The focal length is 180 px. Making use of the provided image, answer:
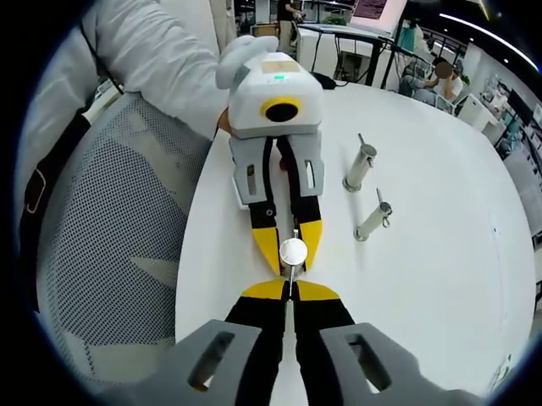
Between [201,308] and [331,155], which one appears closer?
[201,308]

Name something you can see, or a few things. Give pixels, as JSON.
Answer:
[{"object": "thin cotter pin", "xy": [290, 278]}]

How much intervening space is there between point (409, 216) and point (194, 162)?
1.065 feet

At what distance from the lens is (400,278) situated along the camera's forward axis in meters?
0.159

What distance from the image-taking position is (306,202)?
15.4cm

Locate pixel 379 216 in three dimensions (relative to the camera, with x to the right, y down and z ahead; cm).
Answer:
(8.4, 1.0, 13.8)

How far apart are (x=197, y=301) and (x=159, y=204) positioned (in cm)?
13.6

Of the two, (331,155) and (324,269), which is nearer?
(324,269)

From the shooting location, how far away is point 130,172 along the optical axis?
0.162m

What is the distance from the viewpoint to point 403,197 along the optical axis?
213 millimetres

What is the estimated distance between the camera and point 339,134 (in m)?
0.275

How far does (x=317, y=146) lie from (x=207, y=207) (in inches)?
5.77

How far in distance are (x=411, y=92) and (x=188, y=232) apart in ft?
7.838

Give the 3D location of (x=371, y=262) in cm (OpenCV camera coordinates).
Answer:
(9.8, 6.4, 17.2)

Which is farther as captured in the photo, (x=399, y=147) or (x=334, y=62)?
(x=334, y=62)

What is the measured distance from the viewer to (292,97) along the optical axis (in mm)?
97

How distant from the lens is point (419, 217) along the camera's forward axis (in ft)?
0.644

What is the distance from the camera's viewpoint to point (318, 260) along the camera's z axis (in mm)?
176
